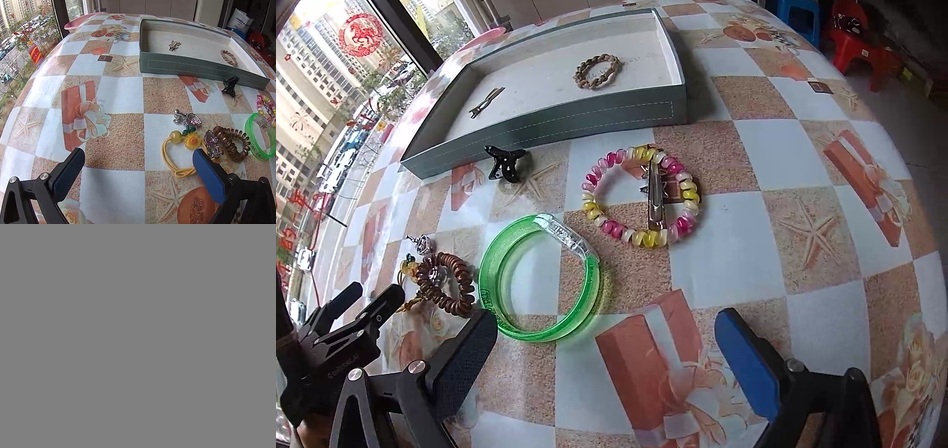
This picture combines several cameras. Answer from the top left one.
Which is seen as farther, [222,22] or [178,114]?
[222,22]

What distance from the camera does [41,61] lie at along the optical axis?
70.5 cm

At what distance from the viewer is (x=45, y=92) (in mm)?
160

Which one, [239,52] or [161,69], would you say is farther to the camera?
[239,52]

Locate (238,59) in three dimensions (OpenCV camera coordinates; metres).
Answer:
(0.281, -0.148, 0.254)

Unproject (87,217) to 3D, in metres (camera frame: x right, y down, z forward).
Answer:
(-0.048, 0.099, 0.084)

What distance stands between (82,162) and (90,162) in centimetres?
1.5

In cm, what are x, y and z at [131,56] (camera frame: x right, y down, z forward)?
(-1.1, -10.3, 22.5)

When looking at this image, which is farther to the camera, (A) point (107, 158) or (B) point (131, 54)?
(B) point (131, 54)

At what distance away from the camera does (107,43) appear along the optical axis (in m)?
0.250

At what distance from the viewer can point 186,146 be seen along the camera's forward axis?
12.7 centimetres

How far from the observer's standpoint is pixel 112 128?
0.141 m

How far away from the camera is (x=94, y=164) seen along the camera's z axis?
0.382 ft

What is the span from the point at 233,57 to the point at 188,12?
4.510 ft

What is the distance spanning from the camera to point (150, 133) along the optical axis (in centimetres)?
13.9

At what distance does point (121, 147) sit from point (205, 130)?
10.1 centimetres

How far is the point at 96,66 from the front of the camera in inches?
7.83

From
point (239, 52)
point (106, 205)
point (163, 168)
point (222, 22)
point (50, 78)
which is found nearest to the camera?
point (106, 205)

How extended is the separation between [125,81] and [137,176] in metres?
0.129

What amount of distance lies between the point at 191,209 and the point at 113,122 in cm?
12.7

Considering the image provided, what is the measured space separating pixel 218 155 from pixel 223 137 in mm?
20

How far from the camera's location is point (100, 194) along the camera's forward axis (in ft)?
0.326

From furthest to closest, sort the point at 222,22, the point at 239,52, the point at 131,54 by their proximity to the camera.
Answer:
the point at 222,22 → the point at 239,52 → the point at 131,54
